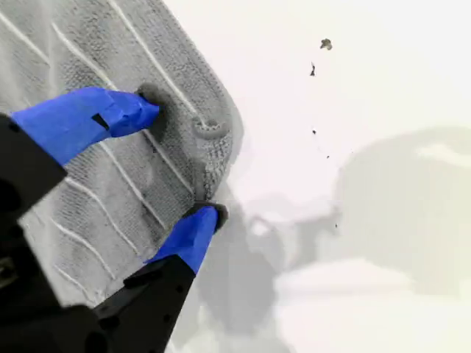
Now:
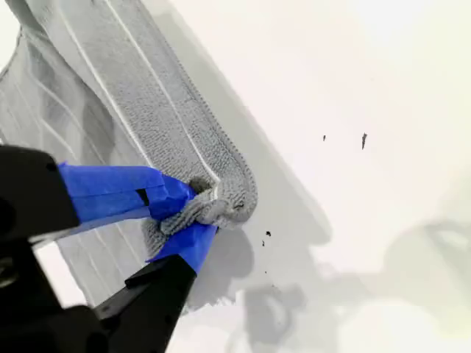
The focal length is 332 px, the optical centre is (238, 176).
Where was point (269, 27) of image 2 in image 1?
out of view
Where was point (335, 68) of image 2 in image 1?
out of view
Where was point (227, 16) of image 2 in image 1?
out of view
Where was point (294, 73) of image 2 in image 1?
out of view
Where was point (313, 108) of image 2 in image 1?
out of view
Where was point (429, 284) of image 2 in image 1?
out of view
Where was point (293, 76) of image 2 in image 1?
out of view
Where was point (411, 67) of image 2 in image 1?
out of view
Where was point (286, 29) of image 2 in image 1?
out of view
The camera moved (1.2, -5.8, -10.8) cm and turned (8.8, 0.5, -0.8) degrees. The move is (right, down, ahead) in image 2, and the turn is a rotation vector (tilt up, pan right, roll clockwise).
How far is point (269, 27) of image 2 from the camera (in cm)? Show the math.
Same point in image 1: out of view, so can't triangulate
Depth ≈ 20.4 cm
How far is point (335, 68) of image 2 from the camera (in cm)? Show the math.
Same point in image 1: out of view, so can't triangulate
Depth ≈ 18.6 cm
